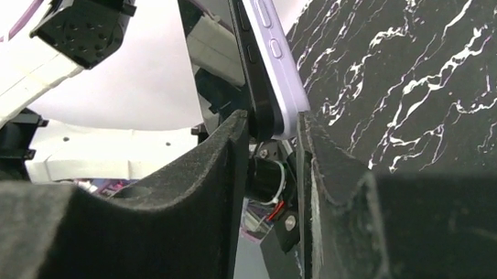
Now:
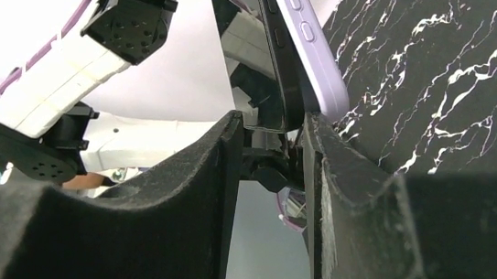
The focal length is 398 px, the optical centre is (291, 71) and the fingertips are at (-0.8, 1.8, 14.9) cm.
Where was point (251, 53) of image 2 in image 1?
[213, 58]
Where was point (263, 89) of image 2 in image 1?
[222, 94]
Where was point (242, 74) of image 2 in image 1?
[201, 79]
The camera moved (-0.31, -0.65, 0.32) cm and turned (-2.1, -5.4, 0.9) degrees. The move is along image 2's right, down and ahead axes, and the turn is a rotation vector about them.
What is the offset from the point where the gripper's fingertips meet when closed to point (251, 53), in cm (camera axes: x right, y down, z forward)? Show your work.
In image 1: (213, 58)
Lens distortion: small
Corrected for the turn = (213, 58) rotated by (2.1, 5.4, -0.9) degrees = (251, 45)
Parallax in y = 45 - 53 = -8 px, too small to triangulate
Depth by eye ≈ 16.0 cm
Right of the camera = (x - centre x) × depth / focal length = (251 - 291) × 16.0 / 398 = -1.6 cm
Down from the camera = (y - centre y) × depth / focal length = (53 - 71) × 16.0 / 398 = -0.7 cm
Offset = (right, down, depth) - fingertips = (-1.6, -0.7, 16.0) - (-0.8, 1.8, 14.9) = (-0.8, -2.5, 1.1) cm
Between the fingers? no
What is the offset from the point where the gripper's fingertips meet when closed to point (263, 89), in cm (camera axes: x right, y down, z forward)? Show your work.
In image 1: (222, 94)
Lens distortion: small
Corrected for the turn = (222, 94) rotated by (2.1, 5.4, -0.9) degrees = (260, 80)
Parallax in y = 80 - 89 = -9 px, too small to triangulate
Depth by eye ≈ 15.7 cm
Right of the camera = (x - centre x) × depth / focal length = (263 - 291) × 15.7 / 398 = -1.1 cm
Down from the camera = (y - centre y) × depth / focal length = (89 - 71) × 15.7 / 398 = 0.7 cm
Offset = (right, down, depth) - fingertips = (-1.1, 0.7, 15.7) - (-0.8, 1.8, 14.9) = (-0.3, -1.1, 0.8) cm
Between the fingers? maybe
